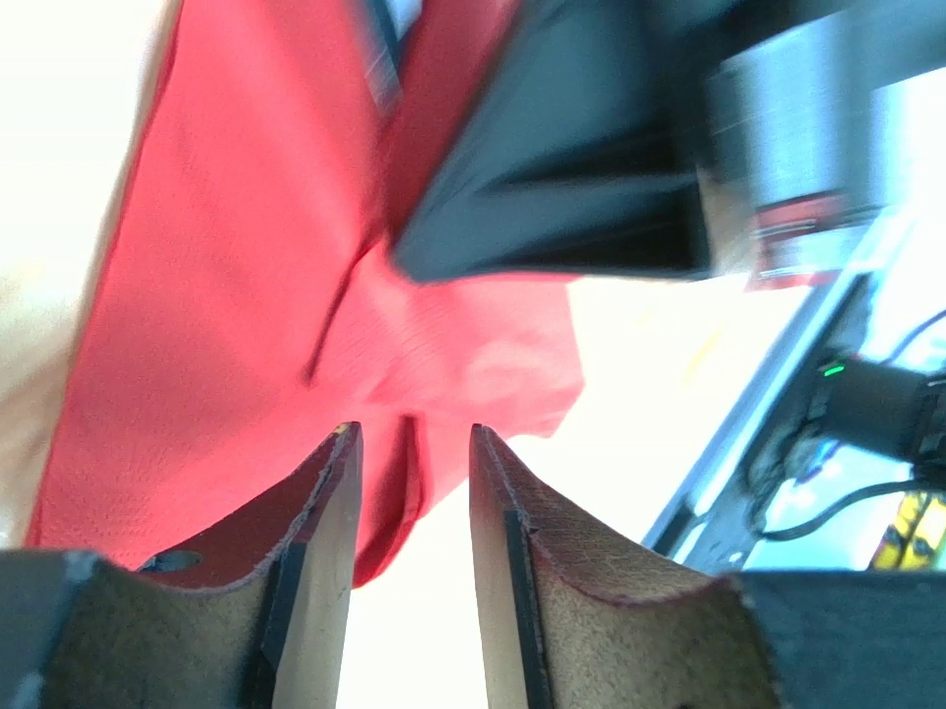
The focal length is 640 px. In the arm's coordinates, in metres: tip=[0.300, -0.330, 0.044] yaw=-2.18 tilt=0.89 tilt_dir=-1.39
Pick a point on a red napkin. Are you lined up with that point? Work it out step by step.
Red napkin: pixel (266, 338)
Going straight down, the gripper lands at: (330, 401)
Gap right in the picture ≈ -0.019 m
Gap up in the picture ≈ 0.020 m
Picture right, in the arm's axes = (cos(yaw), sin(yaw)) = (cos(-2.18), sin(-2.18)) = (-0.572, -0.820)
Picture up, in the arm's axes = (-sin(yaw), cos(yaw)) = (0.820, -0.572)
Move = gap right × picture right + gap up × picture up = -0.019 × (-0.572, -0.820) + 0.020 × (0.820, -0.572) = (0.027, 0.004) m
Goal = tip + move = (0.300, -0.330) + (0.027, 0.004) = (0.327, -0.326) m
Length of the move = √(0.027² + 0.004²) = 0.027 m
Lined up (within 0.02 m)? 0.027 ≥ 0.02, so no
